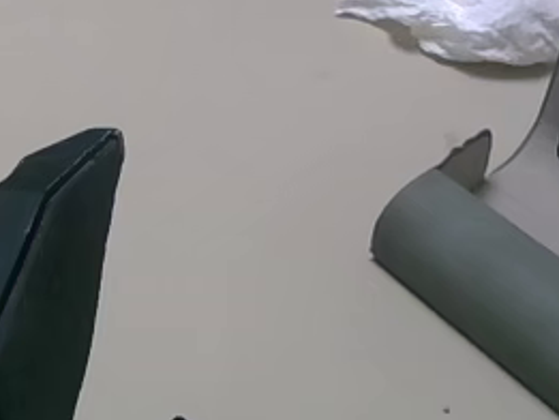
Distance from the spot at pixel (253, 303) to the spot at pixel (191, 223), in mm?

Approximately 32 millimeters.

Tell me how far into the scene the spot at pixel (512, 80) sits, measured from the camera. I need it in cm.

Its depth is about 32.6 centimeters.

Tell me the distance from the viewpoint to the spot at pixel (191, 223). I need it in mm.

Somewhere near 247 millimeters.

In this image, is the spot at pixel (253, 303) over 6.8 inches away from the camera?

Yes

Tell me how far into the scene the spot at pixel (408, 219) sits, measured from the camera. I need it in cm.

Roughly 23.7 centimeters from the viewpoint.

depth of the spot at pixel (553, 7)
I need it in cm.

It's roughly 32.7 centimeters from the lens.

